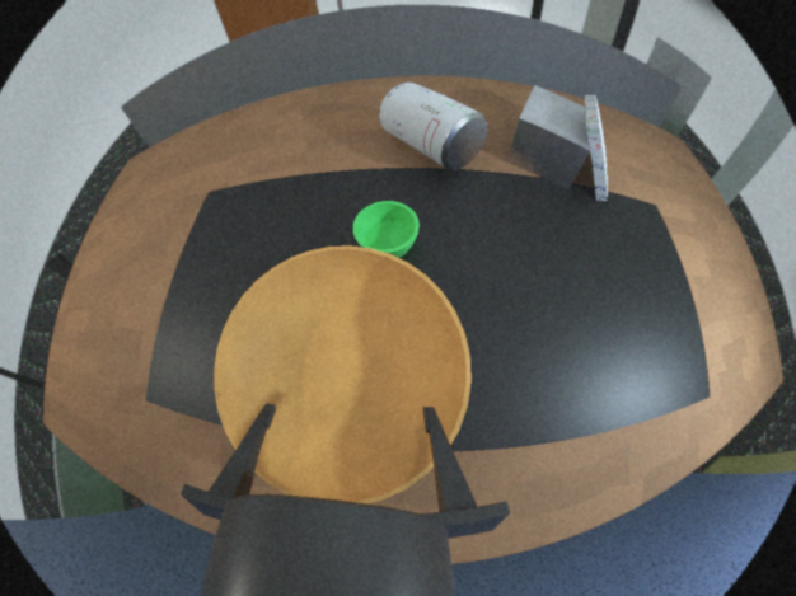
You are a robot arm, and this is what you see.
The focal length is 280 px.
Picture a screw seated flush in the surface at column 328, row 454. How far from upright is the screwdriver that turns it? 33 deg
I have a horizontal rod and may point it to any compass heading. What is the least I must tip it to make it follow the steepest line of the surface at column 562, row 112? 0 deg
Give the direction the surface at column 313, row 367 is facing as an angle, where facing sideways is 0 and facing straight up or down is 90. 90 deg
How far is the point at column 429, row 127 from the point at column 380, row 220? 110 millimetres
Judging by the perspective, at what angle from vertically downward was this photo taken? 23 deg
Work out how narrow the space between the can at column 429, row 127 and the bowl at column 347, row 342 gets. 134 millimetres
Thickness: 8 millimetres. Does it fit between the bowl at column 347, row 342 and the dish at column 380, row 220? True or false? true
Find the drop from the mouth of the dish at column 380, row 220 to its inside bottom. 19 millimetres
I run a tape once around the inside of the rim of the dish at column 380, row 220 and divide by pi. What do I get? 51 millimetres
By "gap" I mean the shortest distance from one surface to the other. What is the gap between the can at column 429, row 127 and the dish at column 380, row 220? 72 millimetres
